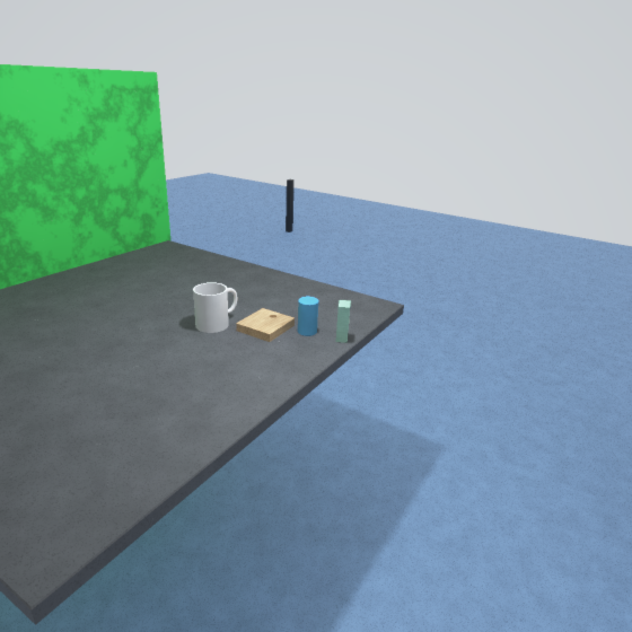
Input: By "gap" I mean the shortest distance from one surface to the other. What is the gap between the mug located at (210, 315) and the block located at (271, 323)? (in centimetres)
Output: about 2.8 centimeters
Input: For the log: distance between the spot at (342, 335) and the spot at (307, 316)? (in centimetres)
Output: about 9.2 centimeters
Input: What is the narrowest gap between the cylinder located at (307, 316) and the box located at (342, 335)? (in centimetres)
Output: about 4.8 centimeters
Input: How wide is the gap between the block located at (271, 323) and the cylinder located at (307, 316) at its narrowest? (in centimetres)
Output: about 2.0 centimeters
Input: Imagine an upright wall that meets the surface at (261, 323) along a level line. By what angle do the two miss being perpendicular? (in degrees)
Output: about 0 deg
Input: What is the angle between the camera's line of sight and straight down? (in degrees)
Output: about 65 deg
